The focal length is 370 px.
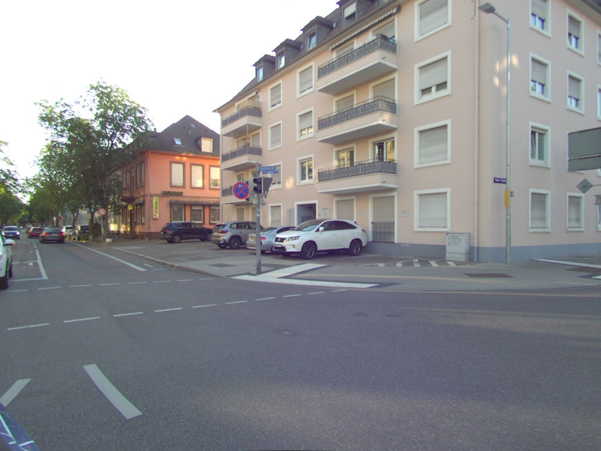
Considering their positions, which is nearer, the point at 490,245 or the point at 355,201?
the point at 490,245

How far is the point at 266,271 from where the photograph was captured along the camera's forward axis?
12815mm

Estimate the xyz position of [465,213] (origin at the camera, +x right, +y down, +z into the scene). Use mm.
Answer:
(6308, -439, 14465)

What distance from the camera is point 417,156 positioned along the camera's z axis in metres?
16.2

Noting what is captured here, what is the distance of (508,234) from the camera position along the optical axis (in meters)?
13.4

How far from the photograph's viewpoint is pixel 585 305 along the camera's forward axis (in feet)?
23.6

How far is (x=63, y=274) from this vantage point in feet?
39.3

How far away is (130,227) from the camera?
3990 cm

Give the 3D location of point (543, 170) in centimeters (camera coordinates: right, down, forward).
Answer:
(1002, -218, 1564)

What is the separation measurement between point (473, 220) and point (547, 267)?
9.12 ft

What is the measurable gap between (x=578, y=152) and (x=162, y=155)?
32.0m

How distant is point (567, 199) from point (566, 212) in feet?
1.85

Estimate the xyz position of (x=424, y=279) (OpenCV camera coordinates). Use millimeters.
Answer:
(3440, 1472, 10516)

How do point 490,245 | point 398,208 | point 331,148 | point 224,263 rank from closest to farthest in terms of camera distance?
point 490,245, point 224,263, point 398,208, point 331,148

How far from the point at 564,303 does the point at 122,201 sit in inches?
1584

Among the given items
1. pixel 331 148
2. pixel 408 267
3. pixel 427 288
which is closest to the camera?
pixel 427 288

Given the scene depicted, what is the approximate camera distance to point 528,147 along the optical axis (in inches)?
591

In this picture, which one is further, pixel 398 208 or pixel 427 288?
pixel 398 208

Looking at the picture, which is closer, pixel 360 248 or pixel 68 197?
pixel 360 248

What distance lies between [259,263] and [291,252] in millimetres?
1519

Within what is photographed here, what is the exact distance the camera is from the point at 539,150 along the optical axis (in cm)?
1553

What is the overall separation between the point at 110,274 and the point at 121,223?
34.9m

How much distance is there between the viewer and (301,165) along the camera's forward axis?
2346cm
